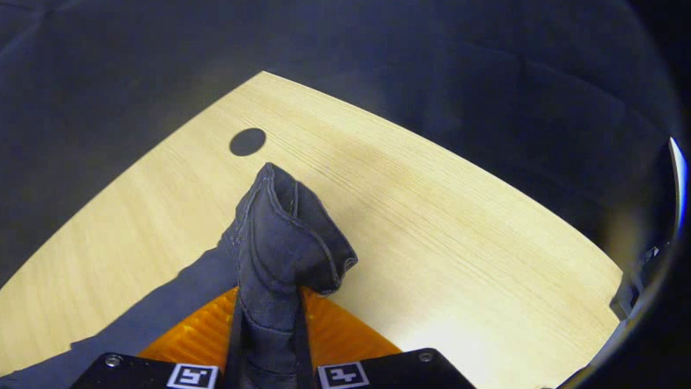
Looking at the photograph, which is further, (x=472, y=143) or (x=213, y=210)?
(x=472, y=143)

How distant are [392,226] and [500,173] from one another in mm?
650

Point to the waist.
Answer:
(283,245)

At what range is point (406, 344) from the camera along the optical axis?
0.154m

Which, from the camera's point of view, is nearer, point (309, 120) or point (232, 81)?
point (309, 120)

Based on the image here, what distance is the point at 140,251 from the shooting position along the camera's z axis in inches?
8.17

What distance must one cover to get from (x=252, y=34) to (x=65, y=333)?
1.826ft

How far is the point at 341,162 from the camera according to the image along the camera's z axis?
0.820 ft

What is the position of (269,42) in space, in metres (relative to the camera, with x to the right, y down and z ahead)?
(-0.117, -0.305, 0.416)

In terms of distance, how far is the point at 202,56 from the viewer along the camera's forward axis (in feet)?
1.139

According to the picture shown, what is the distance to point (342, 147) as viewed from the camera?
0.261 meters

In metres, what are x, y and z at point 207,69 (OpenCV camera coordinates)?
(-0.213, -0.232, 0.371)

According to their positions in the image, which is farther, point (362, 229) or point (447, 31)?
point (447, 31)

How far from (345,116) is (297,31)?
287mm

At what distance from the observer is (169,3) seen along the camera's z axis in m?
0.237

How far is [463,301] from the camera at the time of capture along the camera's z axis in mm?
166

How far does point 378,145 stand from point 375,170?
0.107ft

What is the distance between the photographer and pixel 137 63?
27.0cm
